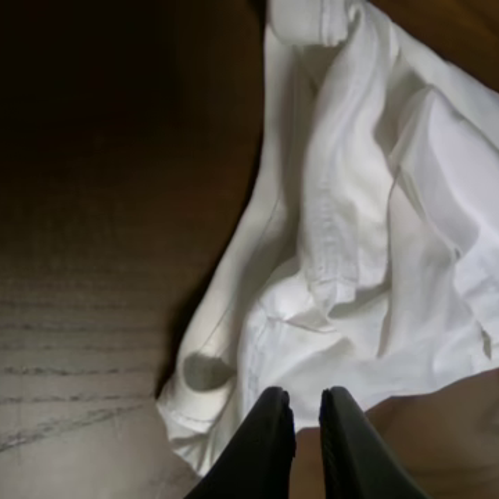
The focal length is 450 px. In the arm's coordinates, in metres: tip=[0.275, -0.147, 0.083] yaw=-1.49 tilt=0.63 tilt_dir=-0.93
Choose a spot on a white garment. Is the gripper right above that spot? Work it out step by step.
White garment: pixel (429, 264)
Going straight down, the gripper lands at: (177, 307)
Offset right in the picture ≈ 0.102 m
Offset up in the picture ≈ 0.014 m
Picture right, in the arm's axes = (cos(yaw), sin(yaw)) = (cos(-1.49), sin(-1.49)) = (0.081, -0.997)
Picture up, in the arm's axes = (-sin(yaw), cos(yaw)) = (0.997, 0.081)
Move = offset right × picture right + offset up × picture up = 0.102 × (0.081, -0.997) + 0.014 × (0.997, 0.081) = (0.022, -0.101) m
Target = tip + move = (0.275, -0.147) + (0.022, -0.101) = (0.297, -0.248) m
Distance to move = √(0.022² + (-0.101)²) = 0.103 m
Lined up (within 0.02 m)? 0.103 ≥ 0.02, so no
